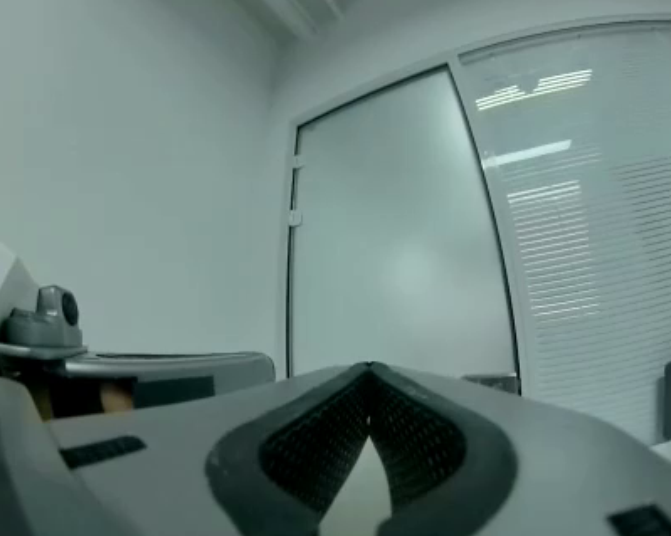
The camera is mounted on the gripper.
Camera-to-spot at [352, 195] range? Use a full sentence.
Seen from the camera, the spot at [352, 195] lies at a depth of 105.1 centimetres.
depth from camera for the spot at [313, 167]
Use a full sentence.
Seen from the camera, the spot at [313, 167] lies at a depth of 121.0 centimetres.
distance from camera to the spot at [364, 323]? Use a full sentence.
From the viewpoint of this photo, the spot at [364, 323] is 93.4 centimetres away.
